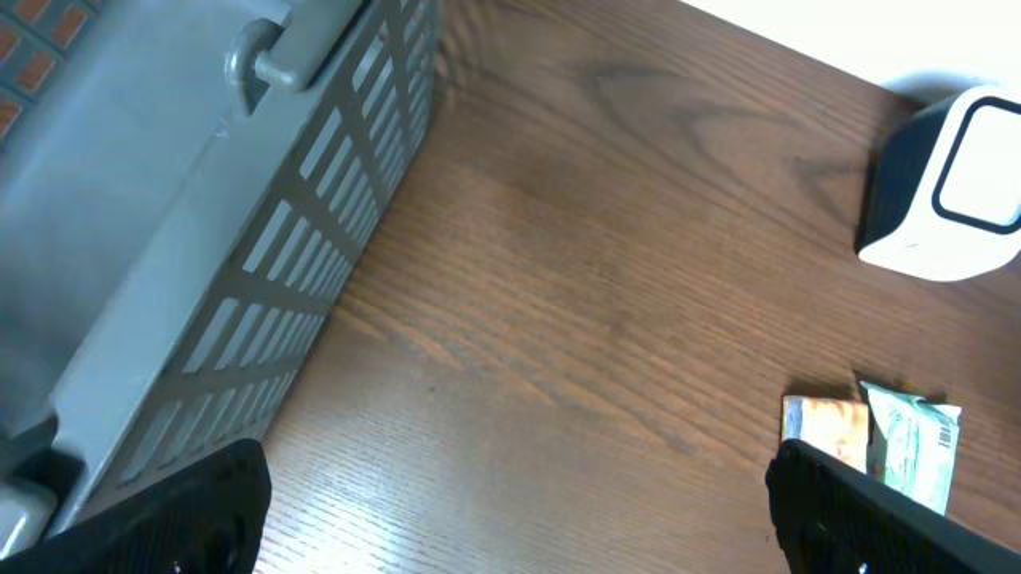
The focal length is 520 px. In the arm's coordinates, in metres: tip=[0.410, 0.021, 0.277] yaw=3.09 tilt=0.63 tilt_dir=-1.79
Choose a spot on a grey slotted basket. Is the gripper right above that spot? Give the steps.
Grey slotted basket: pixel (220, 364)
Where the gripper would land: (465, 399)
Error right in the picture: about -0.094 m
Error up in the picture: about 0.020 m
Picture right, in the arm's axes = (cos(yaw), sin(yaw)) = (cos(3.09), sin(3.09)) = (-0.999, 0.052)
Picture up, in the arm's axes = (-sin(yaw), cos(yaw)) = (-0.052, -0.999)
Move = error right * picture right + error up * picture up = -0.094 * (-0.999, 0.052) + 0.020 * (-0.052, -0.999) = (0.093, -0.025) m
Goal = tip + move = (0.410, 0.021) + (0.093, -0.025) = (0.503, -0.004) m
Distance to move = sqrt(0.093^2 + (-0.025)^2) = 0.096 m
Lined up (within 0.02 m)? 0.096 >= 0.02, so no
